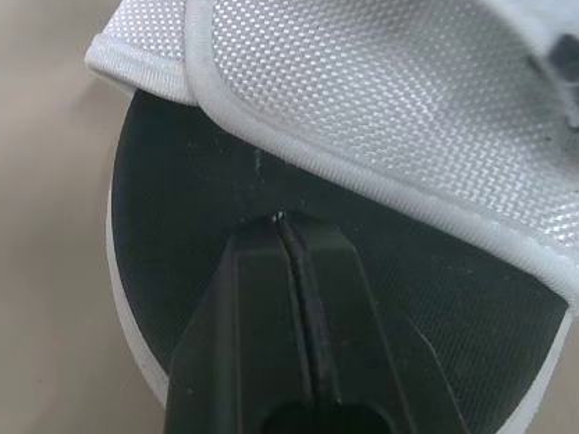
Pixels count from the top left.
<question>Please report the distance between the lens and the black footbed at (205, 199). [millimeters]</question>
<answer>It's 101 mm away.</answer>
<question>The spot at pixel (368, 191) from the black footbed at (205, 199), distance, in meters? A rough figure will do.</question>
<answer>About 0.03 m.</answer>
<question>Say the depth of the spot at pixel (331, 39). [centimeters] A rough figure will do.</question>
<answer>Roughly 10 cm.</answer>
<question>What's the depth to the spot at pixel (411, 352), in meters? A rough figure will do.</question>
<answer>Approximately 0.06 m.</answer>
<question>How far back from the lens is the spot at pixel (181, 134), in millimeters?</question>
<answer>Somewhere near 107 mm.</answer>
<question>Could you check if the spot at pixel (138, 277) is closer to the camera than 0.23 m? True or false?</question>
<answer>true</answer>
